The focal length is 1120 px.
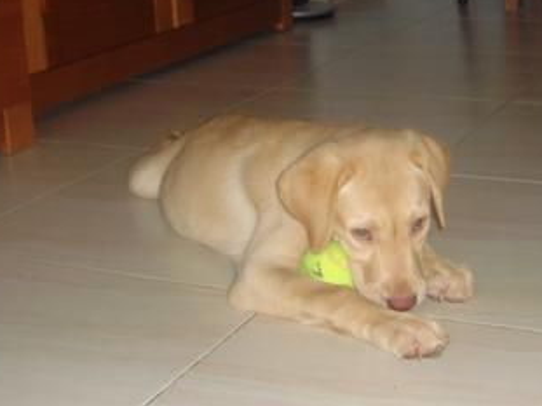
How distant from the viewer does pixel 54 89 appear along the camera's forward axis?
2.62 metres

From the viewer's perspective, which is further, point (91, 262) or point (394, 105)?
point (394, 105)

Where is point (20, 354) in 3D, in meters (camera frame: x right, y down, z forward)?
(-0.32, 0.20, 1.47)

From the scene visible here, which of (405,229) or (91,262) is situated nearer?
(405,229)

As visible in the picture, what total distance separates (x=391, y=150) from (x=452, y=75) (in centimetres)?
160

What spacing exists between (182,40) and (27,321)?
65.0 inches

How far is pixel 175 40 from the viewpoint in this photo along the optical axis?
3073 millimetres

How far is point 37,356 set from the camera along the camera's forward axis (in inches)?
57.7

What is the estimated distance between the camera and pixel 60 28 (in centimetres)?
262

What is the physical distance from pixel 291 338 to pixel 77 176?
0.89m

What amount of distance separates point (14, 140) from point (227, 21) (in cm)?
109

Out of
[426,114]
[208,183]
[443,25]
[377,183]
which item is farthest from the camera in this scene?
[443,25]

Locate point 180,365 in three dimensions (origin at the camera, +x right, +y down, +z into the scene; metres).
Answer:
(-0.11, 0.20, 1.42)

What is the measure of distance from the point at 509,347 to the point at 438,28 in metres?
2.39

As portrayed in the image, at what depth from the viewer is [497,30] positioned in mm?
3588

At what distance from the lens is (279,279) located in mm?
1509

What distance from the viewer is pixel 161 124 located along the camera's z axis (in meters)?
2.59

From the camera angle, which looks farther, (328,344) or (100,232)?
(100,232)

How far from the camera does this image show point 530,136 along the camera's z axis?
2356 mm

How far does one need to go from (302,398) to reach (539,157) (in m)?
1.07

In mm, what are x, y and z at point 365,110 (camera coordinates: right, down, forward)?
(220, -216, 2611)

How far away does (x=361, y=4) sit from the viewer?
421 centimetres

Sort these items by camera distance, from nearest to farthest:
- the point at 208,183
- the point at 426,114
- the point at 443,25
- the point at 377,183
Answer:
the point at 377,183
the point at 208,183
the point at 426,114
the point at 443,25
